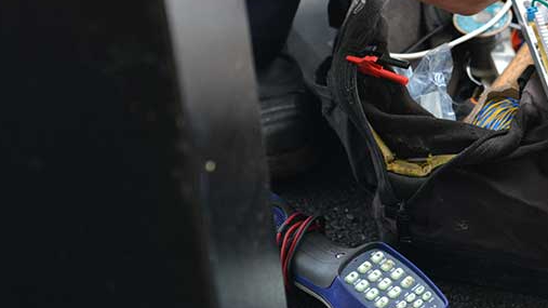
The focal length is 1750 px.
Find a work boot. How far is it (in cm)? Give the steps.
Location: (288, 118)
Edges: (280, 54), (293, 175)
Size in pixels = √((293 − 280)² + (175 − 54)²) = 122 px
Physical size ≈ 12.8 cm
Depth = focal length × physical size ÷ size in pixels = 1750 × 12.8 ÷ 122 = 183.6 cm
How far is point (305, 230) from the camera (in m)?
1.704
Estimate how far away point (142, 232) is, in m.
1.203
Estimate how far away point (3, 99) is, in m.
1.172
